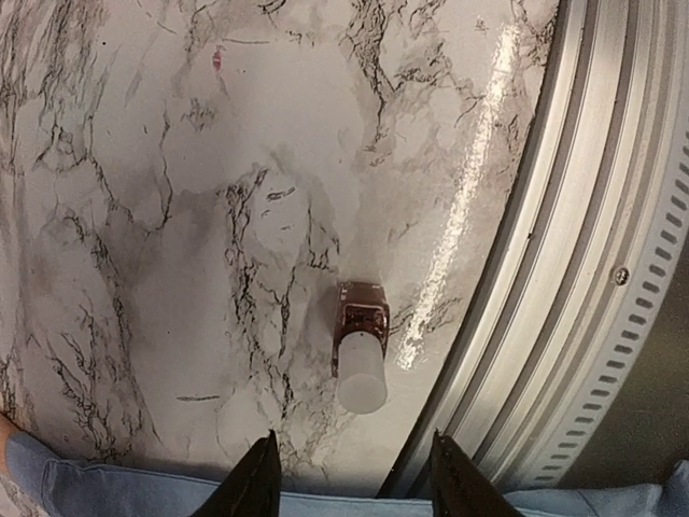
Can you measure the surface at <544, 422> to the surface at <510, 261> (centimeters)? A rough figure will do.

11 centimetres

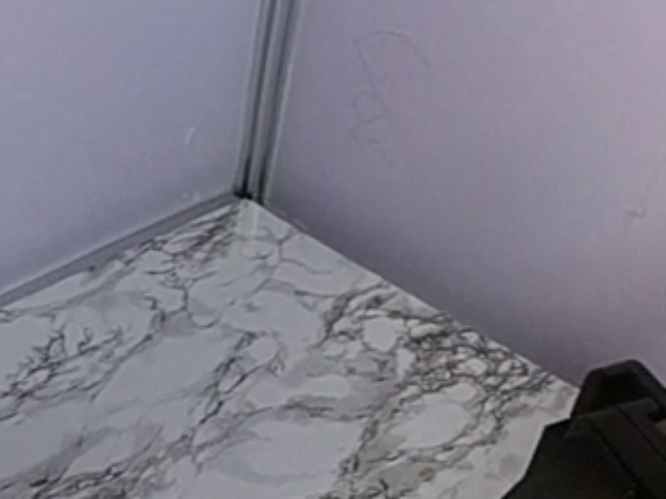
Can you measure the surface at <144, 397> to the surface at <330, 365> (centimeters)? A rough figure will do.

17 centimetres

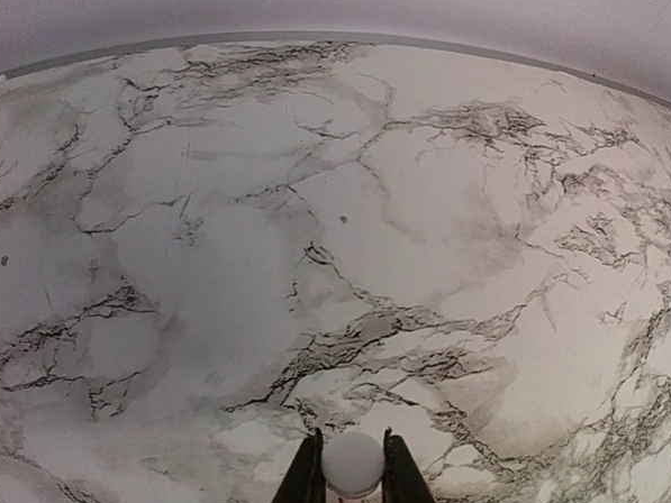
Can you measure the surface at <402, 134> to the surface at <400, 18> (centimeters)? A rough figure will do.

12 centimetres

